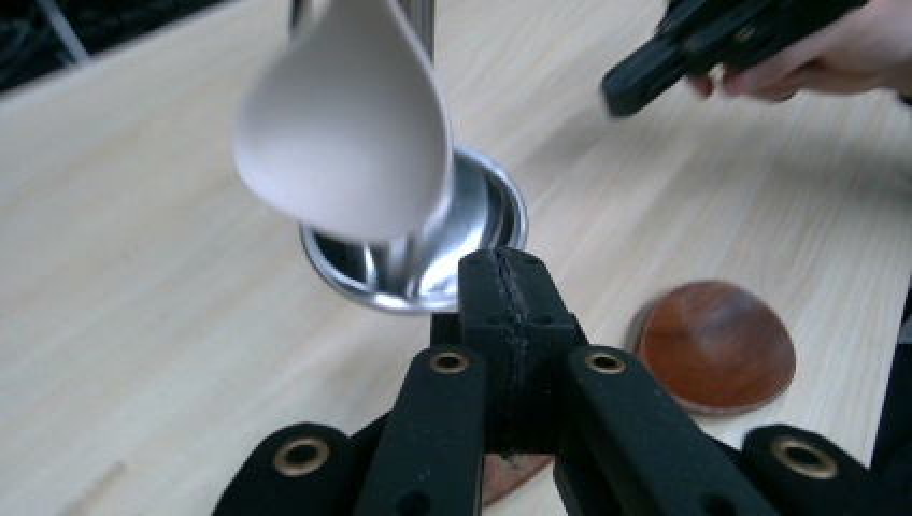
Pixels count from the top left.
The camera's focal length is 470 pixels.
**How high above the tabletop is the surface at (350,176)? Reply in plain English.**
Relative to the tabletop, the height of the surface at (350,176) is 12 centimetres.

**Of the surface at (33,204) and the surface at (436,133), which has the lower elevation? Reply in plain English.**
Of the surface at (33,204) and the surface at (436,133), the surface at (33,204) is lower.

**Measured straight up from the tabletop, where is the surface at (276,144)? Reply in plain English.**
The surface at (276,144) is 12 centimetres above the tabletop.

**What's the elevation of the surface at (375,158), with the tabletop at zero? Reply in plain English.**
The surface at (375,158) is 12 centimetres above the tabletop.

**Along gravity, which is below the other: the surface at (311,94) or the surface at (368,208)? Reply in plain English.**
Of the surface at (311,94) and the surface at (368,208), the surface at (368,208) is lower.

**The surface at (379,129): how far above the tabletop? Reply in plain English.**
Relative to the tabletop, the height of the surface at (379,129) is 13 centimetres.

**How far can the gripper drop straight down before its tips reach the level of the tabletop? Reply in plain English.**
To bring its tips level with the tabletop, the hand must descend 15 centimetres.

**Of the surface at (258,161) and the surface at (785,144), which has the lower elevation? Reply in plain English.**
Of the surface at (258,161) and the surface at (785,144), the surface at (785,144) is lower.

